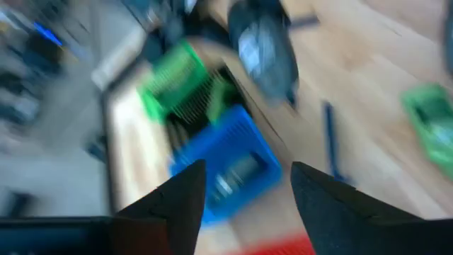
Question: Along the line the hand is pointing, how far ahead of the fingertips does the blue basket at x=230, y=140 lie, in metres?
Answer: Roughly 0.245 meters.

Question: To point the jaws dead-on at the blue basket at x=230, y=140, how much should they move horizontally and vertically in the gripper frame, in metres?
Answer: 0.008 meters to the left, then 0.087 meters down.

